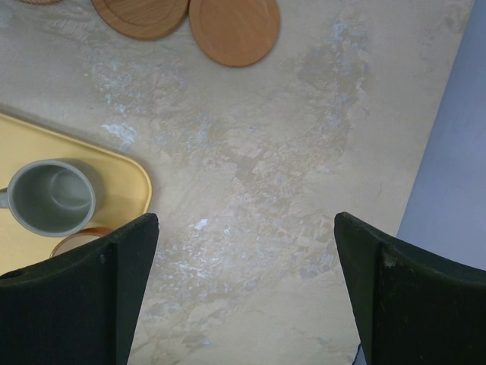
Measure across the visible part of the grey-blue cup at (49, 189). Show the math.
Actual span ~ 6.6 cm
Edges: (22, 167), (87, 221)
Apparent span = sqrt((87 - 22)**2 + (221 - 167)**2) = 85 px
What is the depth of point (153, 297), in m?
0.34
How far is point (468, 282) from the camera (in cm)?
6.2
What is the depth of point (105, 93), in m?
0.29
